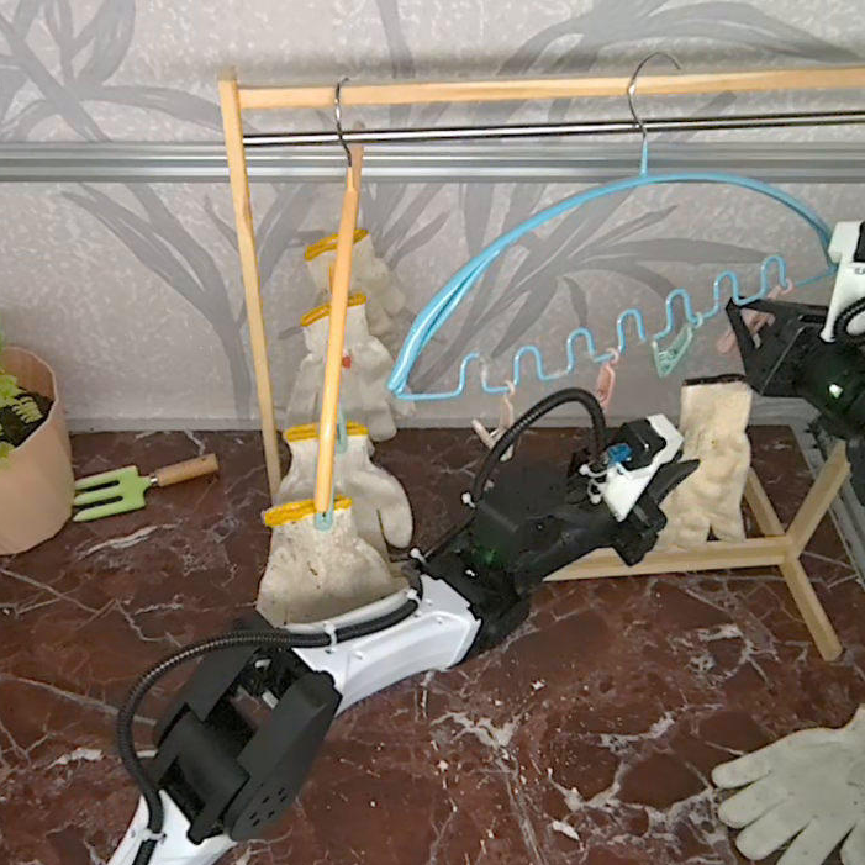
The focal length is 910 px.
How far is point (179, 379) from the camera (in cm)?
121.2
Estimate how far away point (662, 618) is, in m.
1.043
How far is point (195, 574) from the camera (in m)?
1.081
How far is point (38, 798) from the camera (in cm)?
90.7
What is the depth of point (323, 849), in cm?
87.5
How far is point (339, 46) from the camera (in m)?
0.889
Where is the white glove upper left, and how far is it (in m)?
(372, 280), 0.958 m
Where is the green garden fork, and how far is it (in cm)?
(124, 490), 116.2 cm
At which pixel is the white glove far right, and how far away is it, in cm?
(800, 794), 90.7 cm
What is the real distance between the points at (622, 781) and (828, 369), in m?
0.455
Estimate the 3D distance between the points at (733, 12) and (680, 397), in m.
0.382
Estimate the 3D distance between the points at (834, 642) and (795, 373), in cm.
41.6
